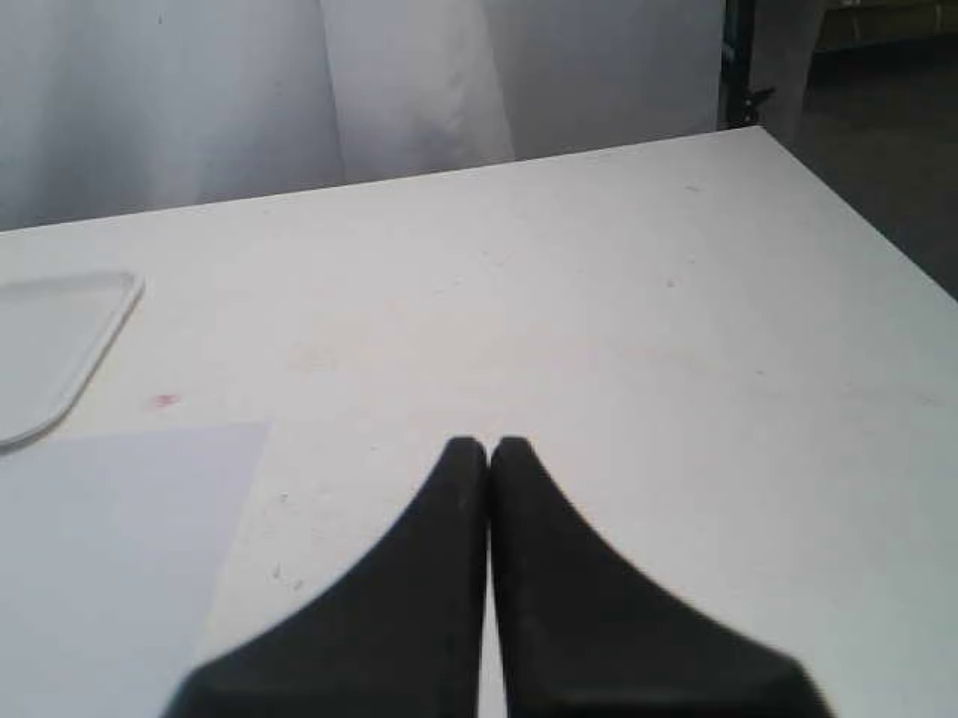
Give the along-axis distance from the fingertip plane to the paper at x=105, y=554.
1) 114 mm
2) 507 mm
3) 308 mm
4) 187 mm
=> 4
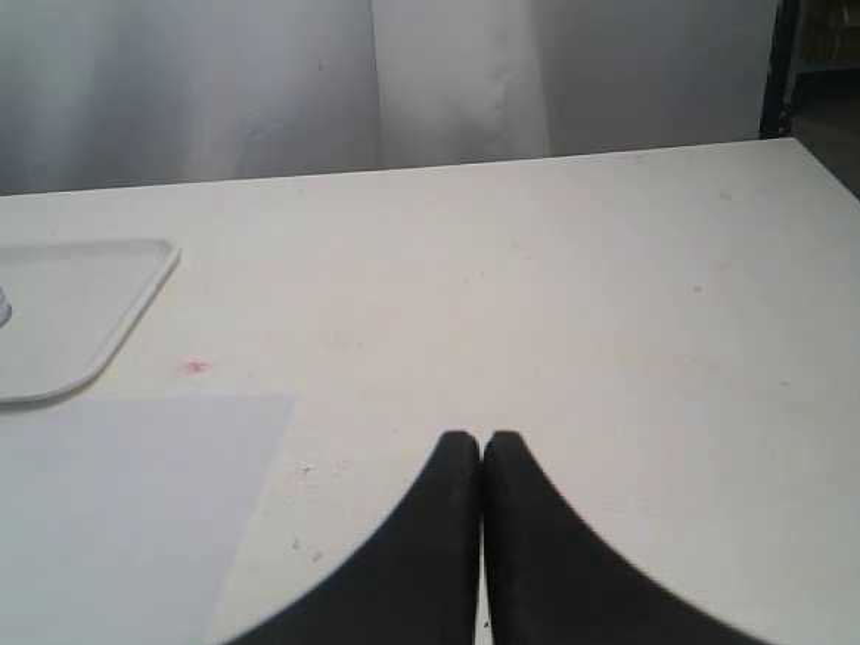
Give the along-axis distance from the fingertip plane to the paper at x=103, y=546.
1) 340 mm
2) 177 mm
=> 2
